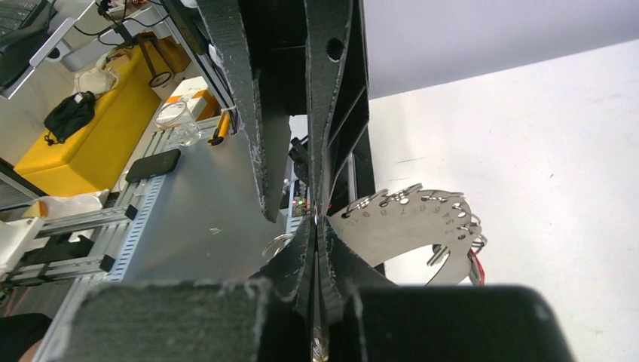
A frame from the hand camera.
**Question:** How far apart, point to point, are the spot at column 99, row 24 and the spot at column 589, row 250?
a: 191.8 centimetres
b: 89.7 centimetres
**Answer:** b

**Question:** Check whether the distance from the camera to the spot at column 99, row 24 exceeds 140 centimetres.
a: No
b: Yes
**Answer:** a

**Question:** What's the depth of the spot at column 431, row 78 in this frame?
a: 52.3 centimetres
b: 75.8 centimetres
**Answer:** b

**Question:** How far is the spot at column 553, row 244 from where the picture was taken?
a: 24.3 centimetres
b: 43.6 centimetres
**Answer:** b

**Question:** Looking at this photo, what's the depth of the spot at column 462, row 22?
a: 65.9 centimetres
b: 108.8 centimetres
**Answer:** a

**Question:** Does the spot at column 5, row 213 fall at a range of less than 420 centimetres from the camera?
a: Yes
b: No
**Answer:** a

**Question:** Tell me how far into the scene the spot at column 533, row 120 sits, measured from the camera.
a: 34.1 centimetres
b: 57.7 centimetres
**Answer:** b

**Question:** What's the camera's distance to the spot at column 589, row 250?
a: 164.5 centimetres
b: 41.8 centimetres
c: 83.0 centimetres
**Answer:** b

